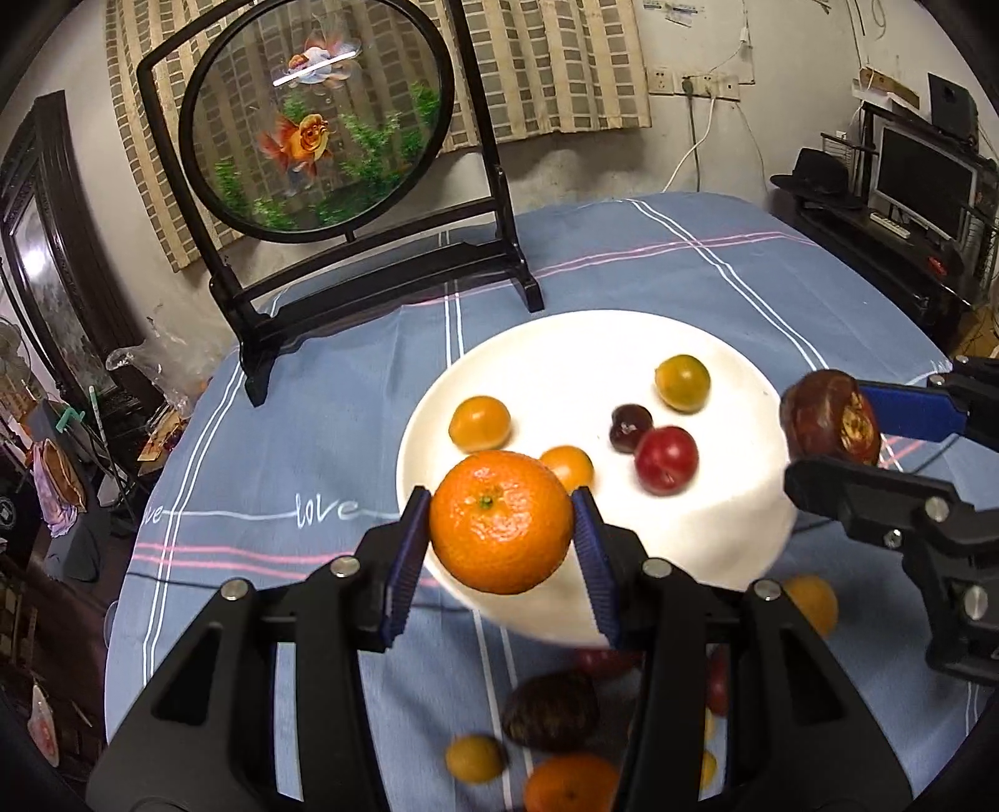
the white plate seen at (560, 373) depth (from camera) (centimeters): 29.7
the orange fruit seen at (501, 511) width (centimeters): 4.2
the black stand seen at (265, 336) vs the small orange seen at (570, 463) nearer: small orange
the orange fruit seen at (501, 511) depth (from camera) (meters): 0.100
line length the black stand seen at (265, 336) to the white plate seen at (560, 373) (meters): 0.365
